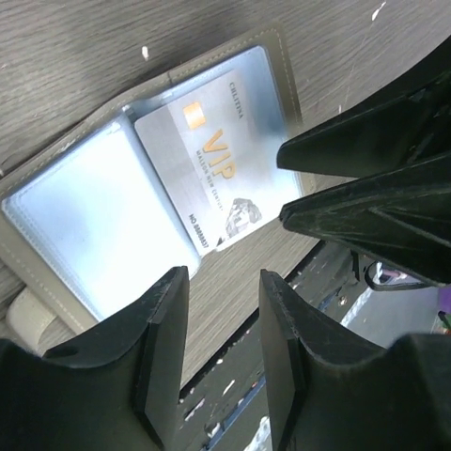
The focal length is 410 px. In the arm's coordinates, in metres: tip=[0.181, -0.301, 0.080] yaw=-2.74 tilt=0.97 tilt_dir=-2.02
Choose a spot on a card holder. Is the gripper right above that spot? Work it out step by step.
Card holder: pixel (84, 286)
Spot straight below the gripper: (127, 241)
Gap right in the image ≈ -0.023 m
Gap up in the image ≈ -0.015 m
Image right, in the arm's axes = (cos(yaw), sin(yaw)) = (cos(-2.74), sin(-2.74)) = (-0.920, -0.391)
Image up, in the arm's axes = (-sin(yaw), cos(yaw)) = (0.391, -0.920)
Move = gap right × image right + gap up × image up = -0.023 × (-0.920, -0.391) + (-0.015) × (0.391, -0.920) = (0.015, 0.023) m
Goal = tip + move = (0.181, -0.301) + (0.015, 0.023) = (0.196, -0.278) m
Length of the move = √(0.015² + 0.023²) = 0.027 m
Lined up (within 0.02 m)? 0.027 ≥ 0.02, so no
